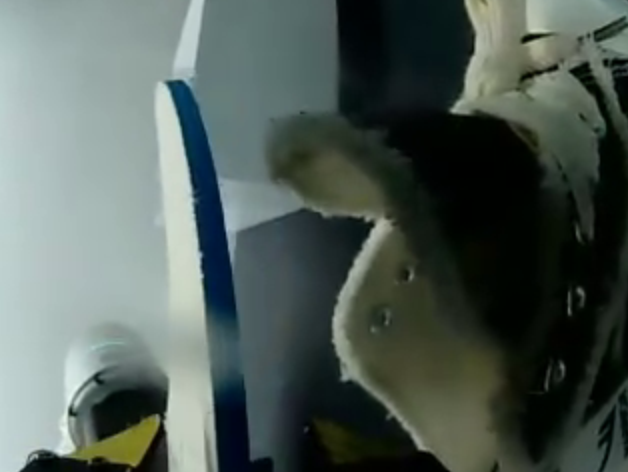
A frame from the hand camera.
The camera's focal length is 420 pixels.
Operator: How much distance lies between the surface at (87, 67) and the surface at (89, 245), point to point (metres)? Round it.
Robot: ~0.71 metres.
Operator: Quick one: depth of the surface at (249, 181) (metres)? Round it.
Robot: ~0.36 metres.
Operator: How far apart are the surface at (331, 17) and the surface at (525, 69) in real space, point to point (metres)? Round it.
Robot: ~0.34 metres.
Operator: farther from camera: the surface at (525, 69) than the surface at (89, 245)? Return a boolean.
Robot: False
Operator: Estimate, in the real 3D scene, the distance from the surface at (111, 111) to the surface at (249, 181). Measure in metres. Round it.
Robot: ~1.34 metres.
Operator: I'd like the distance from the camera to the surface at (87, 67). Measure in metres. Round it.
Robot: ~1.39 metres.
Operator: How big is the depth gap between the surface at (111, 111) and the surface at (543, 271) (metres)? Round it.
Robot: ~1.35 metres.
